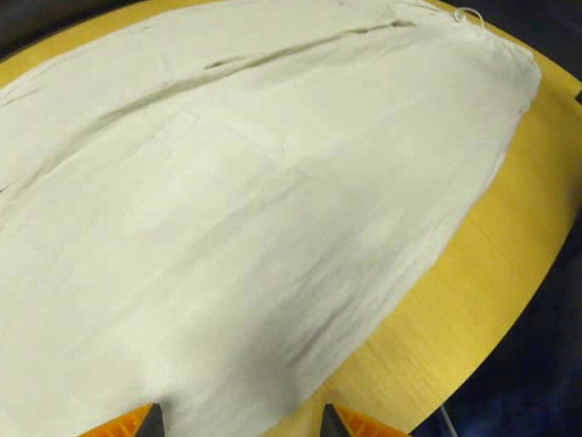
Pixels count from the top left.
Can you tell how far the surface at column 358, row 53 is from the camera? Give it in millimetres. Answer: 308 mm.
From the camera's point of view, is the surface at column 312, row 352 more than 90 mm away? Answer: Yep.
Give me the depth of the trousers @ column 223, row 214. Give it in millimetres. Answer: 199 mm.
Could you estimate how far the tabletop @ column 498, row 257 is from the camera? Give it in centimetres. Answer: 20.3 cm.
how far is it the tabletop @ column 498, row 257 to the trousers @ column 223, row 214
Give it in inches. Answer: 7.4 in.
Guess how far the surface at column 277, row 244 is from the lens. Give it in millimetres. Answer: 192 mm.
